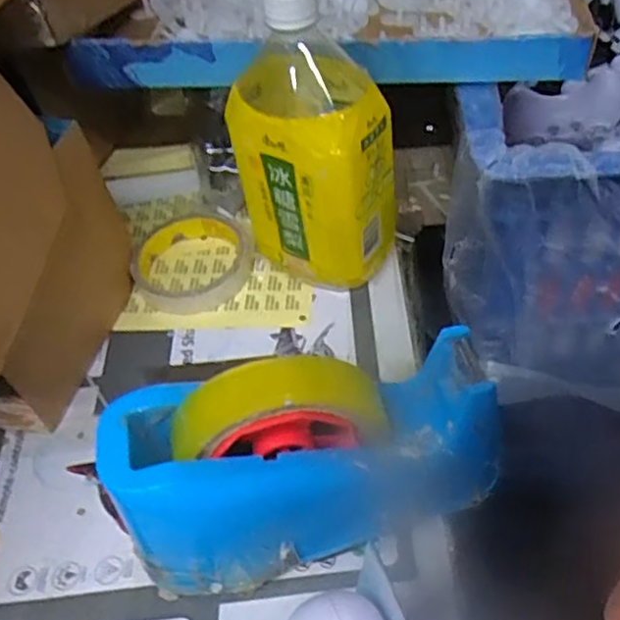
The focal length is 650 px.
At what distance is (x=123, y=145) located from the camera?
0.62 meters

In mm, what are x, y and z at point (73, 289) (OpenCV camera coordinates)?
(-154, -12, 450)

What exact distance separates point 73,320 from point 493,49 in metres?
0.34

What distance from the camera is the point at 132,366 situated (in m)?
0.47

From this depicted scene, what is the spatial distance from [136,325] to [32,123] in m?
0.16

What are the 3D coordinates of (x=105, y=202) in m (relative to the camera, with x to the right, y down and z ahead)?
(-0.140, -0.073, 0.480)

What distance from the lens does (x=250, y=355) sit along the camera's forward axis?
46.5cm

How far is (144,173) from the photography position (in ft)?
2.00

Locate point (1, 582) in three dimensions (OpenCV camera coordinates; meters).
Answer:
(-0.173, 0.155, 0.379)

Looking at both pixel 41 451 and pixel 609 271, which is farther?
pixel 609 271

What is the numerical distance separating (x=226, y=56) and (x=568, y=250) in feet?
0.90

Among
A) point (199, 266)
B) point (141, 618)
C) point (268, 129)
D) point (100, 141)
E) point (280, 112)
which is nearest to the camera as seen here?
point (141, 618)

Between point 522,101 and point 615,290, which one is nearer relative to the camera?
point 615,290

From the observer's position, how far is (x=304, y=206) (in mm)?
430

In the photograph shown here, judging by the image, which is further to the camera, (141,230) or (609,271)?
(141,230)

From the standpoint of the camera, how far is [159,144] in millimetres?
613

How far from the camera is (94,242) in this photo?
466mm

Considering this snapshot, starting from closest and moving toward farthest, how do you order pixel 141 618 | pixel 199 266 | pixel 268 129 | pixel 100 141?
1. pixel 141 618
2. pixel 268 129
3. pixel 199 266
4. pixel 100 141

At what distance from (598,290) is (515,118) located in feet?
0.72

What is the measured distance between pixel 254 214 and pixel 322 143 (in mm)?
94

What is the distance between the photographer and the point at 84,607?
0.36m

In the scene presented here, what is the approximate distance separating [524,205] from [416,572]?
0.24m

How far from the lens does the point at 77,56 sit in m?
0.47
